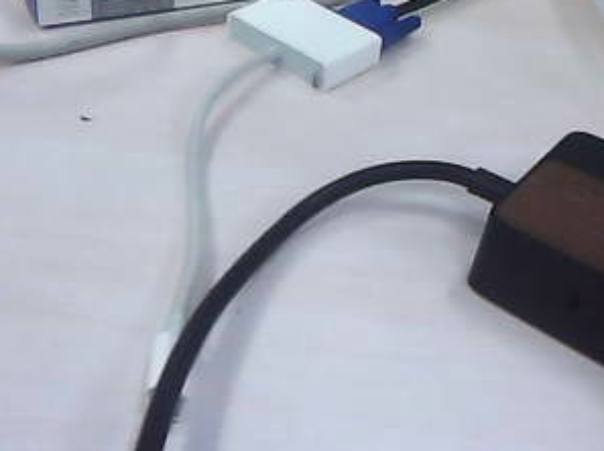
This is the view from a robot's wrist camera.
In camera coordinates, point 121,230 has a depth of 0.315 meters.
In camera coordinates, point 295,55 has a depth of 0.395 meters.
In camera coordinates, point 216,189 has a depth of 0.336 meters.
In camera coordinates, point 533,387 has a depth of 0.279 meters.
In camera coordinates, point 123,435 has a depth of 0.253 meters.
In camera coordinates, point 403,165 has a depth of 0.331 meters.
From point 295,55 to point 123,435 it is 0.197 meters.
